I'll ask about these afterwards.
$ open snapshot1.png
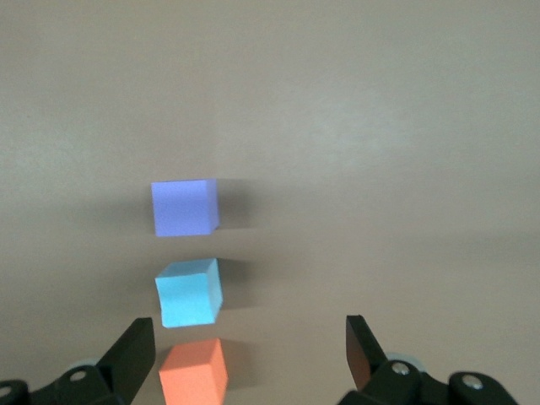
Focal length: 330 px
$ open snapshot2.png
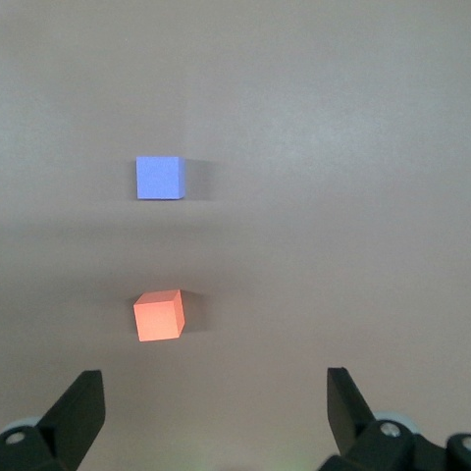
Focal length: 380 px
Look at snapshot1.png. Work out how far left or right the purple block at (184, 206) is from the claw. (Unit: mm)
82 left
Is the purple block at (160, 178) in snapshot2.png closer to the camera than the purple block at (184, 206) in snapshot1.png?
No.
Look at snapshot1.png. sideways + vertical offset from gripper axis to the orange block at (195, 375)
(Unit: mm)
77 left and 164 down
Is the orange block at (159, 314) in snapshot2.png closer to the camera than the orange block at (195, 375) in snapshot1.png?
No.
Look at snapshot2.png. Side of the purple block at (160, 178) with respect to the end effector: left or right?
left
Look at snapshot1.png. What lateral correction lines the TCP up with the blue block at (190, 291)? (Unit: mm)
79 left
